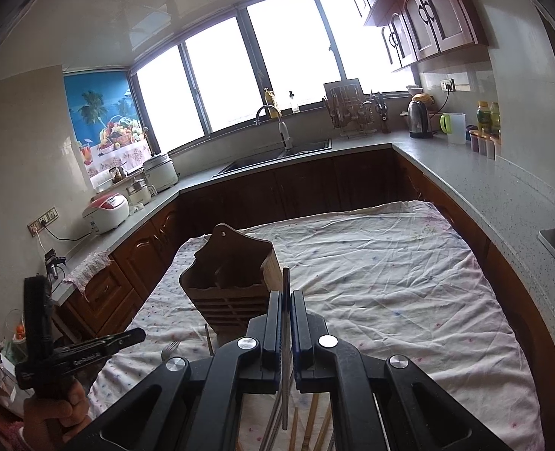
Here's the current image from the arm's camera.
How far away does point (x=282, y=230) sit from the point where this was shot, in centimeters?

64.8 centimeters.

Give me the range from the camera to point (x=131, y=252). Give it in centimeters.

110.5 centimeters.

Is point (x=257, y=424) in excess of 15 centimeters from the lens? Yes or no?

Yes.

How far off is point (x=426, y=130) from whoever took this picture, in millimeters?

1043 millimeters.

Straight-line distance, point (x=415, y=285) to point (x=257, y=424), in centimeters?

34.1 centimeters.

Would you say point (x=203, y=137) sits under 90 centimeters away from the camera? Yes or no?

No.

